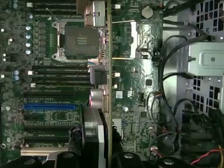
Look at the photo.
the motherboard seen at (44, 45) depth from viewpoint - 38.2 cm.
depth at the spot at (187, 56) - 34.0 cm.
the spot at (200, 19) camera depth - 40.9 cm.
spatial distance the motherboard seen at (44, 45) to the spot at (165, 92) - 23.5 cm.
distance camera to the spot at (165, 92) - 43.2 cm.
the spot at (35, 63) depth from viewpoint - 38.5 cm.
distance between the spot at (150, 79) and the spot at (187, 56) - 9.1 cm.
camera-to-spot at (150, 79) distance - 41.5 cm.
